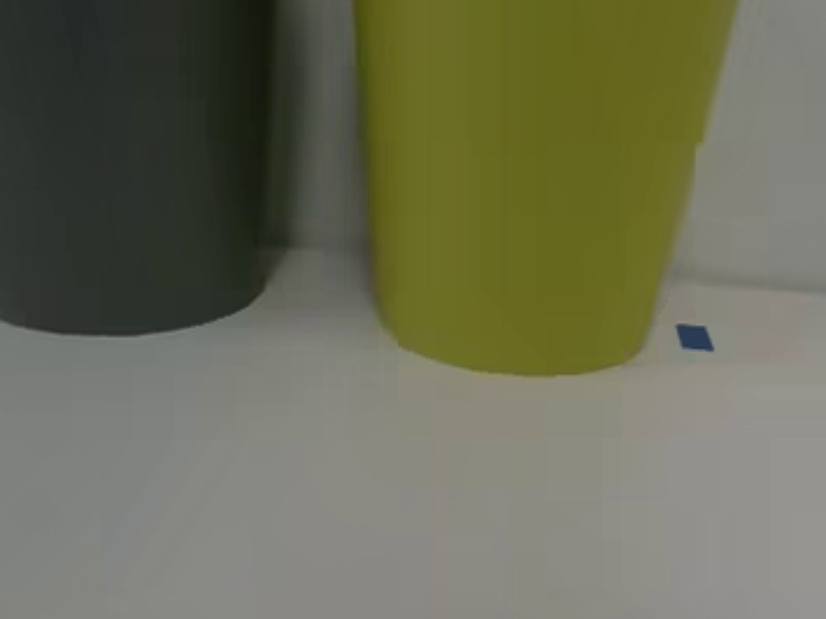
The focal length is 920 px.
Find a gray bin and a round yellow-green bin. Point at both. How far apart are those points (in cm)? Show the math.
Gray bin: pixel (115, 24), depth ~ 39.1 cm
Round yellow-green bin: pixel (538, 84), depth ~ 39.2 cm
Difference in the image plane ~ 18.5 cm
Depth difference = 39.2 - 39.1 = 0.1 cm
Total distance = sqrt(difference in the image plane**2 + depth difference**2) = sqrt(18.5**2 + 0.1**2) = 18.5 cm
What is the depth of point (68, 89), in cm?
40.0
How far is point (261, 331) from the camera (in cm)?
49.1
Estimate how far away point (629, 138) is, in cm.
41.5
